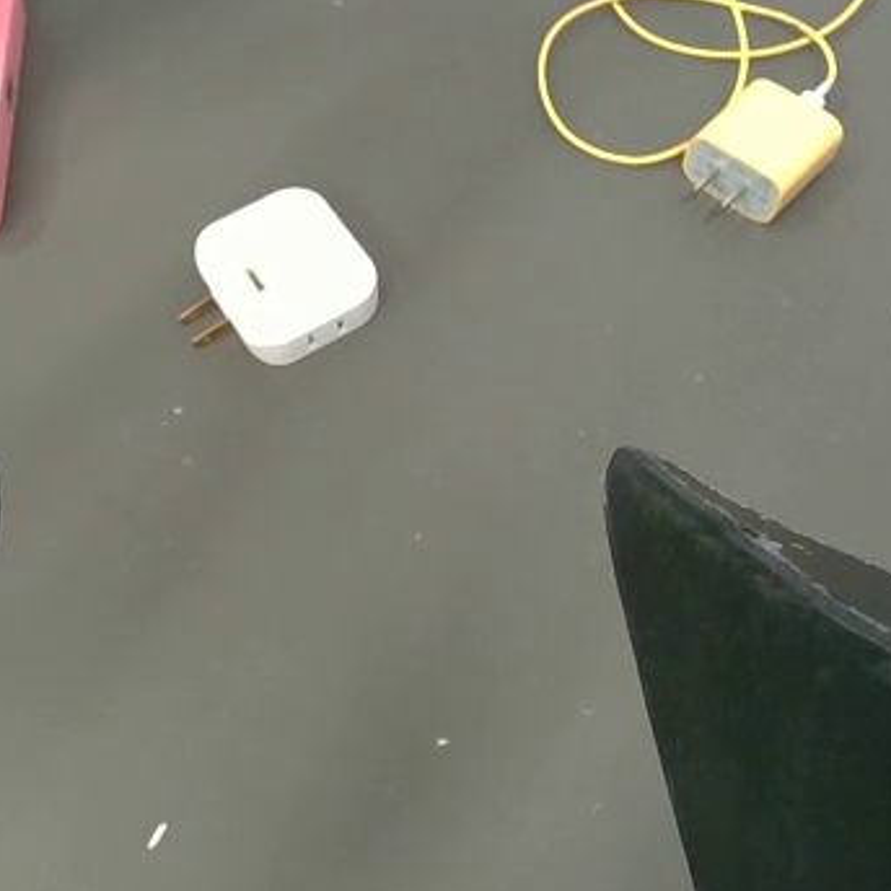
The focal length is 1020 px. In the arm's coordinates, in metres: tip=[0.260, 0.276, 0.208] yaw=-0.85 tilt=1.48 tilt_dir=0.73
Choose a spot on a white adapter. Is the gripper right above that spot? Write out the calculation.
White adapter: pixel (283, 265)
Going straight down, the gripper lands at: (360, 760)
Error right in the image ≈ -0.025 m
Error up in the image ≈ 0.175 m
Image right, in the arm's axes = (cos(yaw), sin(yaw)) = (cos(-0.85), sin(-0.85)) = (0.660, -0.751)
Image up, in the arm's axes = (-sin(yaw), cos(yaw)) = (0.751, 0.660)
Move = error right * image right + error up * image up = -0.025 * (0.660, -0.751) + 0.175 * (0.751, 0.660) = (0.115, 0.134) m
Target = tip + move = (0.260, 0.276) + (0.115, 0.134) = (0.375, 0.410) m
Length of the move = sqrt(0.115^2 + 0.134^2) = 0.177 m
Lined up (within 0.02 m)? 0.177 >= 0.02, so no
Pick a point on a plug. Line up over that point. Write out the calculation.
Plug: pixel (755, 156)
Going straight down, the gripper lands at: (360, 760)
Error right in the image ≈ 0.157 m
Error up in the image ≈ 0.206 m
Image right, in the arm's axes = (cos(yaw), sin(yaw)) = (cos(-0.85), sin(-0.85)) = (0.660, -0.751)
Image up, in the arm's axes = (-sin(yaw), cos(yaw)) = (0.751, 0.660)
Move = error right * image right + error up * image up = 0.157 * (0.660, -0.751) + 0.206 * (0.751, 0.660) = (0.258, 0.018) m
Target = tip + move = (0.260, 0.276) + (0.258, 0.018) = (0.518, 0.294) m
Length of the move = sqrt(0.258^2 + 0.018^2) = 0.259 m
Already lined up (within 0.02 m)? 0.259 >= 0.02, so no
